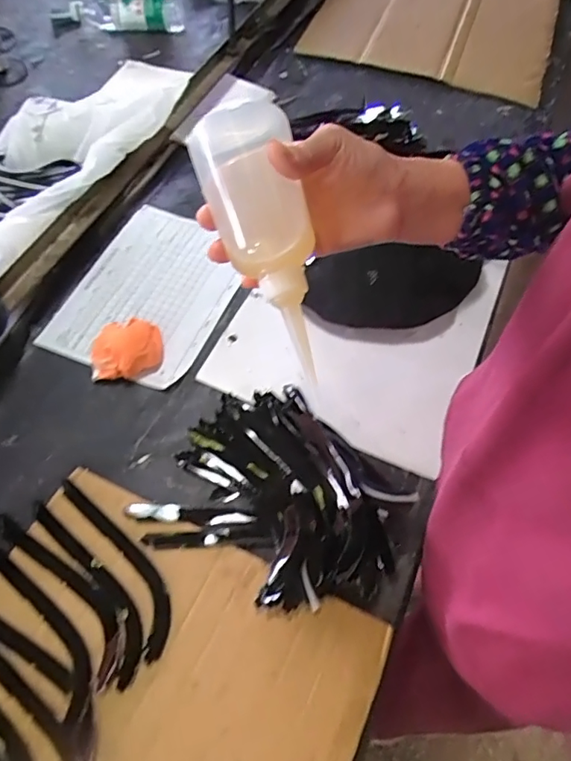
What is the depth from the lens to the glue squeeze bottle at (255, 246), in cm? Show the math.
Opposite edges: (220, 103), (314, 383)
True size across the line of sight ≈ 18.4 cm
Size in the image = √((314 − 220)² + (383 − 103)²) = 295 px
Focal length ≈ 520 px
Distance = focal length × true size ÷ size in the image = 520 × 18.4 ÷ 295 = 32.4 cm
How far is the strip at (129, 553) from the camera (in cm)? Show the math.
Opposite edges: (68, 478), (156, 660)
True size across the line of sight ≈ 21.0 cm
Size in the image = √((156 − 68)² + (660 − 478)²) = 202 px
Distance = focal length × true size ÷ size in the image = 520 × 21.0 ÷ 202 = 54.1 cm
